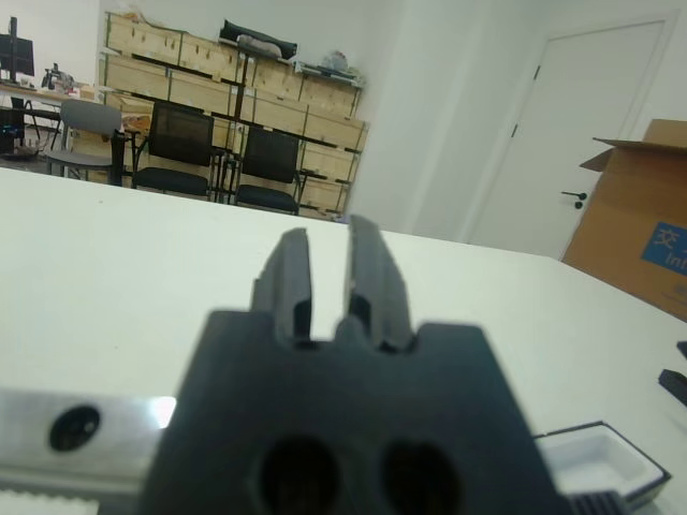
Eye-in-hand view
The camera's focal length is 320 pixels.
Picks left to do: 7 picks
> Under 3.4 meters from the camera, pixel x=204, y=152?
yes
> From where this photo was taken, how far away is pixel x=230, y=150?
2.40 meters
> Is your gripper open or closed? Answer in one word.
Open
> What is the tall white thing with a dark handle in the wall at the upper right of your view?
It is a door.
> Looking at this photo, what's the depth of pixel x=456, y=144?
2.69 meters
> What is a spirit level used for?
A spirit level is used to check whether a surface is perfectly horizontal or vertical.
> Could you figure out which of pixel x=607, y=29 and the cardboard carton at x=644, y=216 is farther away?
pixel x=607, y=29
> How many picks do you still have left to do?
I have 7 picks left to do.
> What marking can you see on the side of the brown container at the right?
It has a blue patch with white lettering on it.
